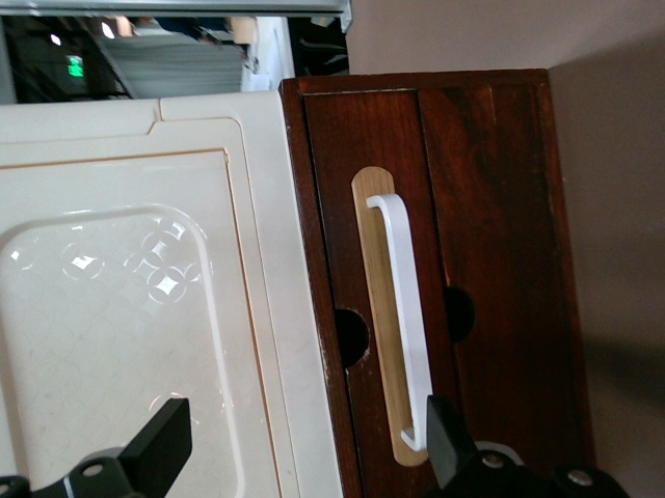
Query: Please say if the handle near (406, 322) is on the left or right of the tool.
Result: right
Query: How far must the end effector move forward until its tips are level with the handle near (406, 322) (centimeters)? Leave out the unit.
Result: 7.9
